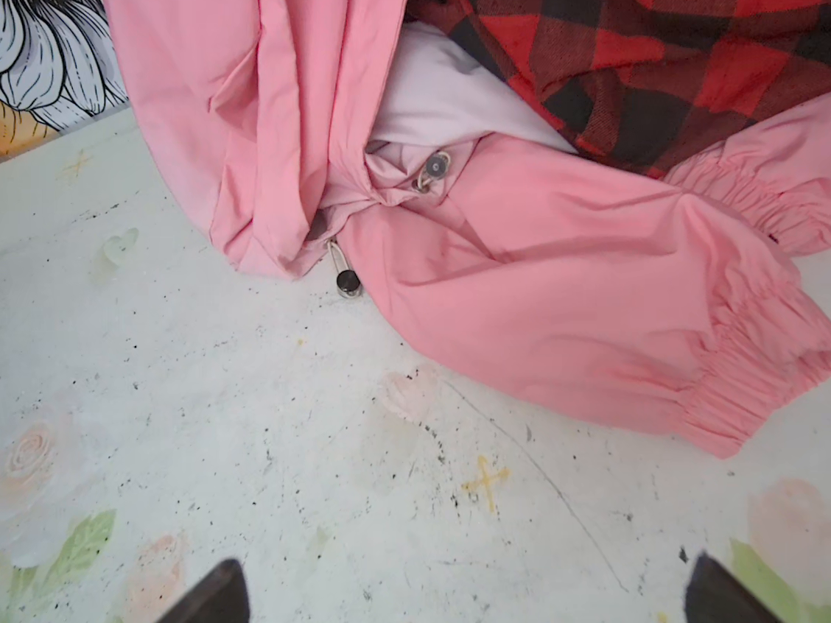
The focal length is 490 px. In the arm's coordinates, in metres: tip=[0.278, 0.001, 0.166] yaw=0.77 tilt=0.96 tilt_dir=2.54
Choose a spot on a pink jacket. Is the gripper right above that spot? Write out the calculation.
Pink jacket: pixel (599, 288)
Going straight down, the gripper lands at: (551, 574)
Offset right in the image ≈ 0.036 m
Offset up in the image ≈ 0.102 m
Image right, in the arm's axes = (cos(yaw), sin(yaw)) = (cos(0.77), sin(0.77)) = (0.718, 0.696)
Image up, in the arm's axes = (-sin(yaw), cos(yaw)) = (-0.696, 0.718)
Move = offset right × image right + offset up × image up = 0.036 × (0.718, 0.696) + 0.102 × (-0.696, 0.718) = (-0.045, 0.098) m
New position = tip + move = (0.278, 0.001) + (-0.045, 0.098) = (0.233, 0.099) m
Length of the move = √((-0.045)² + 0.098²) = 0.108 m
Lined up (within 0.02 m)? 0.108 ≥ 0.02, so no
